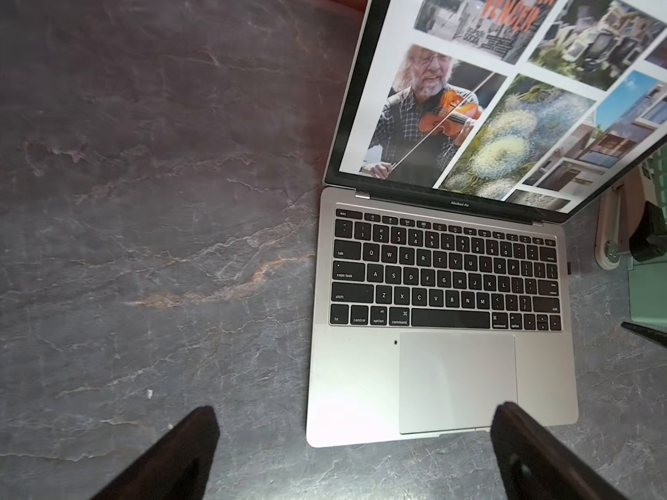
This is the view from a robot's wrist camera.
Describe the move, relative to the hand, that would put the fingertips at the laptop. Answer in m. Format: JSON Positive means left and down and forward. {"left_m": -0.118, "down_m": -0.086, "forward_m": 0.187}
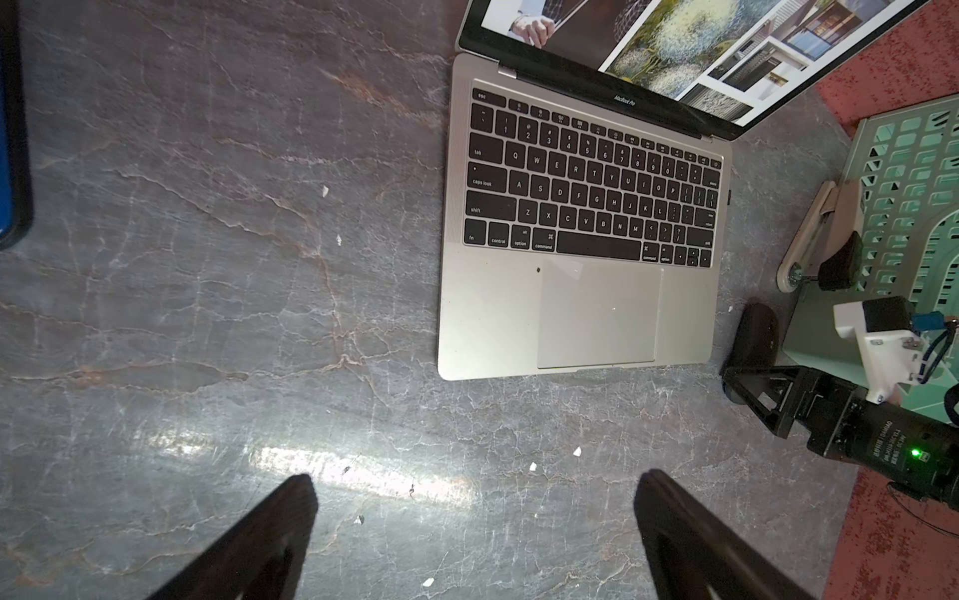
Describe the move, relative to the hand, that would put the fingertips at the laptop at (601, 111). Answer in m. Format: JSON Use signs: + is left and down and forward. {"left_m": -0.103, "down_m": -0.091, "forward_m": 0.252}
